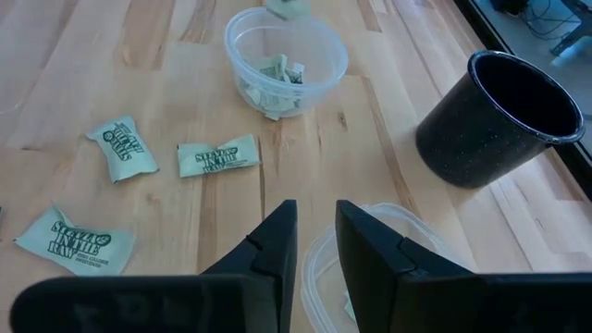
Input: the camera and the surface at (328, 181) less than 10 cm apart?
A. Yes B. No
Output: B. No
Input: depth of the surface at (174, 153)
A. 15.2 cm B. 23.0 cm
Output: B. 23.0 cm
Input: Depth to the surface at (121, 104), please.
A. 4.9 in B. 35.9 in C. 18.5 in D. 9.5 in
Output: D. 9.5 in
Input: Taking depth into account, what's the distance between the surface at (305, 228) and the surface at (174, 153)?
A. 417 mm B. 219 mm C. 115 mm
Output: C. 115 mm
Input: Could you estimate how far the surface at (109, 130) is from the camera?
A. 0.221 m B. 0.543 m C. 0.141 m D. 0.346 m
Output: A. 0.221 m
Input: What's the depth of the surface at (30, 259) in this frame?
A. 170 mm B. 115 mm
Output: A. 170 mm
